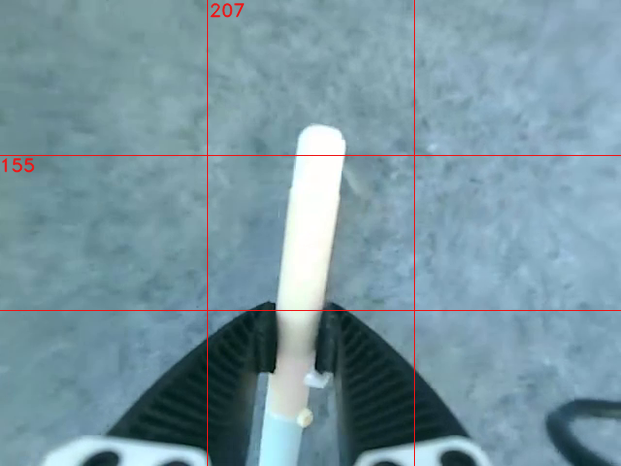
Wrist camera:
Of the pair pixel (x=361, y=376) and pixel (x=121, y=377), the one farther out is pixel (x=121, y=377).
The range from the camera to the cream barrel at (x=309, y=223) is 12 centimetres.
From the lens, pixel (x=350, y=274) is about 13 centimetres away.
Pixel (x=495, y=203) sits 12 centimetres from the camera.
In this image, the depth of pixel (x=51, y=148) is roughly 14 centimetres.
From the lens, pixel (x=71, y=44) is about 13 centimetres away.
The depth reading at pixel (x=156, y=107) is 13 centimetres.
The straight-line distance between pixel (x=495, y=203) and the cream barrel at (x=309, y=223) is 5 centimetres.
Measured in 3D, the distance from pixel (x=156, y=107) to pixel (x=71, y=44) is 3 centimetres.
